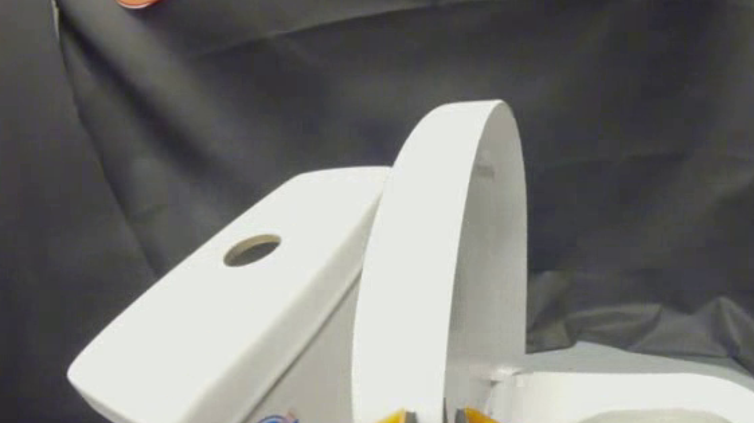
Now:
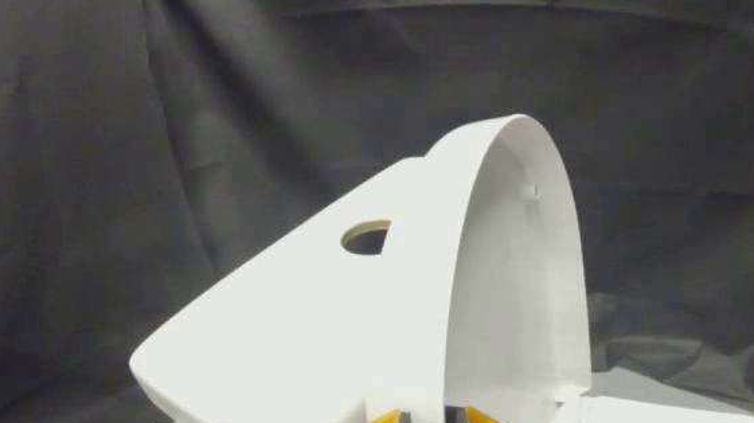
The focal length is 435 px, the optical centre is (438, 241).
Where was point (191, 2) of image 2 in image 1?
[109, 54]
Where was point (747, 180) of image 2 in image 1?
[666, 140]
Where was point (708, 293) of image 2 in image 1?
[654, 257]
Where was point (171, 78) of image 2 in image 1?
[103, 129]
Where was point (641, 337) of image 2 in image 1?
[597, 309]
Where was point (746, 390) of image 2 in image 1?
[715, 346]
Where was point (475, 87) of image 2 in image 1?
[377, 97]
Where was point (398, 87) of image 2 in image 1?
[308, 107]
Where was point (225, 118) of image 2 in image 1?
[159, 160]
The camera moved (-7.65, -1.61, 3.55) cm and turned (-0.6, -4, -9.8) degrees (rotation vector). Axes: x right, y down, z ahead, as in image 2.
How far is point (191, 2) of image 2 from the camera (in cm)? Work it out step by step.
Match in image 1: (109, 54)
Lens distortion: too large to triangulate
Depth by eye ≈ 74.6 cm
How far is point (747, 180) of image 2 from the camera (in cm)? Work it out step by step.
Match in image 1: (666, 140)
Lens distortion: too large to triangulate
Depth by eye ≈ 73.8 cm
